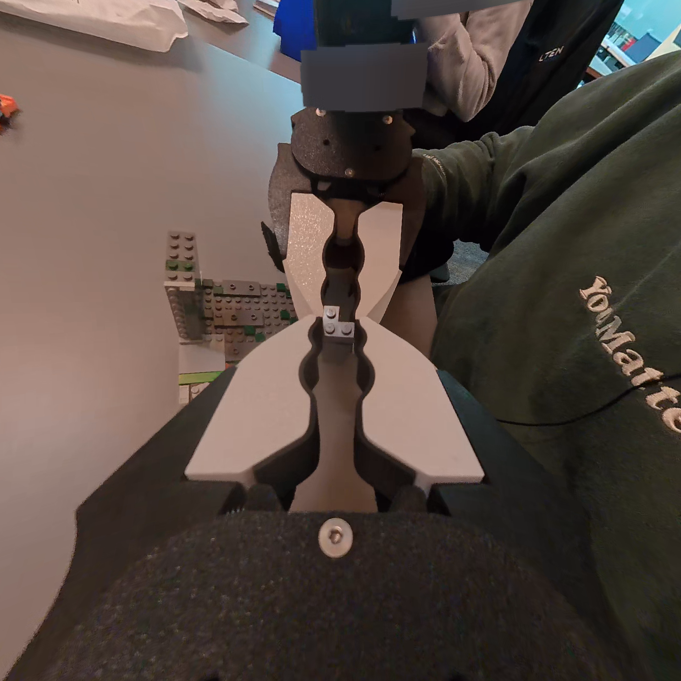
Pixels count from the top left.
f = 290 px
Measured point to point, the grey table @ [110, 177] and the grey-green lego build @ [236, 313] are 7.4 inches apart.
The z-distance from the camera to the point at [443, 668] is 1.5 inches.
Behind the point at [648, 248], at a greater camera distance, sits the grey table @ [110, 177], by 3.6 inches.
Depth comparison of the point at [396, 399] and the point at [510, 302]: the farther is the point at [510, 302].
The point at [55, 495] lies at roughly 6.5 inches from the camera.
The grey-green lego build @ [236, 313] is at a depth of 9.9 inches.
The camera is separated from the point at [63, 101] by 11.6 inches.
In this image, the depth of the point at [276, 75] is roughly 18.6 inches.
